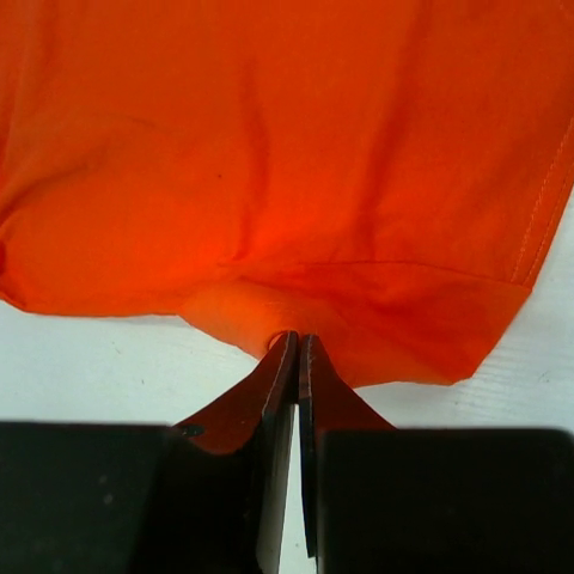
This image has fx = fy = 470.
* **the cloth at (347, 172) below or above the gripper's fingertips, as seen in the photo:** above
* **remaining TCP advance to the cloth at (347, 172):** 0.141 m
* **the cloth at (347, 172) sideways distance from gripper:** 0.021 m right
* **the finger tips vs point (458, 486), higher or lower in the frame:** higher
